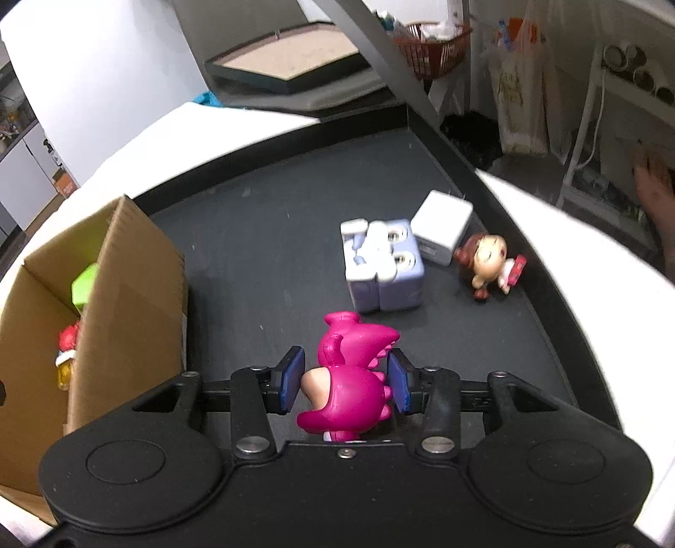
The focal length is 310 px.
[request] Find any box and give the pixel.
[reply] column 127, row 295
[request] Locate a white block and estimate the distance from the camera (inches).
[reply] column 441, row 224, 8.5 inches
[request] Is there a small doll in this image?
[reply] yep
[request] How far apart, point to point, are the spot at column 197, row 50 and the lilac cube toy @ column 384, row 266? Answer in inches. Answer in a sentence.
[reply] The actual distance between the spot at column 197, row 50 and the lilac cube toy @ column 384, row 266 is close to 33.3 inches.
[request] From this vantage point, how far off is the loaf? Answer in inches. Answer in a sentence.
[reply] No loaf in view, so I can't say.
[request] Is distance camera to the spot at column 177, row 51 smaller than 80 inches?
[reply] yep
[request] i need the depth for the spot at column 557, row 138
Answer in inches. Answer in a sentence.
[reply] In camera coordinates, the spot at column 557, row 138 has a depth of 17.4 inches.
